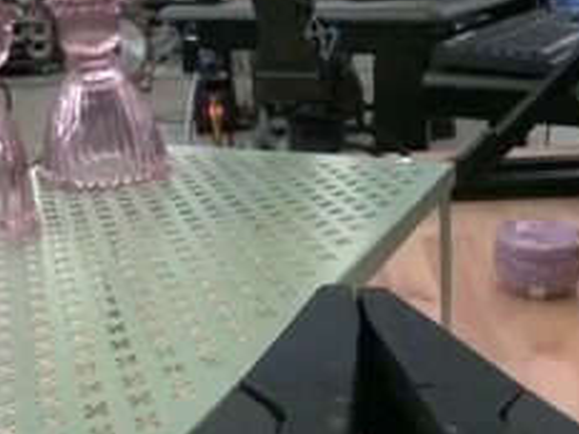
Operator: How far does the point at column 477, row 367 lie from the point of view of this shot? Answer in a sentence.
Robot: The camera is 8.0 centimeters from the point at column 477, row 367.
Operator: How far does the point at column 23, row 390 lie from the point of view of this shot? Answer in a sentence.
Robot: The camera is 22.8 centimeters from the point at column 23, row 390.
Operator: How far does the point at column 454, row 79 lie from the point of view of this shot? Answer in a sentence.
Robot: The camera is 101.1 centimeters from the point at column 454, row 79.
